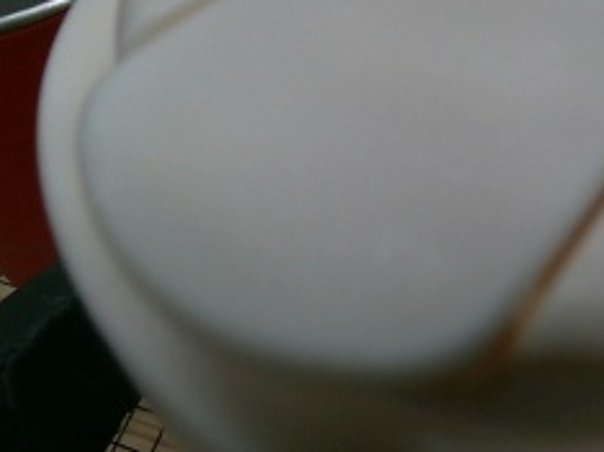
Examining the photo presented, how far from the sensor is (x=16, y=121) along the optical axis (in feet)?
0.383

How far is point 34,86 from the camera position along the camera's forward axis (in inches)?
4.42

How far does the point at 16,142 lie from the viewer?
0.396 ft

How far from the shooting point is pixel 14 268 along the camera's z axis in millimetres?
159

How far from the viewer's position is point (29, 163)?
0.126m
